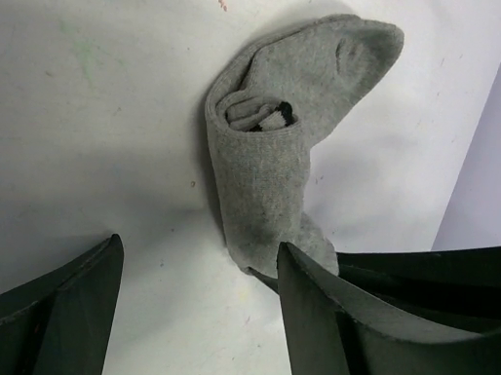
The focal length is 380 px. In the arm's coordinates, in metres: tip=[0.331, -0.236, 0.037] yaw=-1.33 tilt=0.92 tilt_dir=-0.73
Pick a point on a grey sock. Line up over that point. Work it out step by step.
Grey sock: at (319, 66)
Spot straight below the gripper: (155, 226)
Gap right in the image ≈ 0.093 m
Gap up in the image ≈ 0.063 m
Image right, in the arm's axes = (cos(yaw), sin(yaw)) = (cos(-1.33), sin(-1.33)) = (0.238, -0.971)
Image up, in the arm's axes = (-sin(yaw), cos(yaw)) = (0.971, 0.238)
Move = gap right × image right + gap up × image up = 0.093 × (0.238, -0.971) + 0.063 × (0.971, 0.238) = (0.083, -0.075) m
Goal = tip + move = (0.331, -0.236) + (0.083, -0.075) = (0.414, -0.311) m
Distance to move = √(0.083² + (-0.075)²) = 0.112 m
Already lined up (within 0.02 m)? 0.112 ≥ 0.02, so no
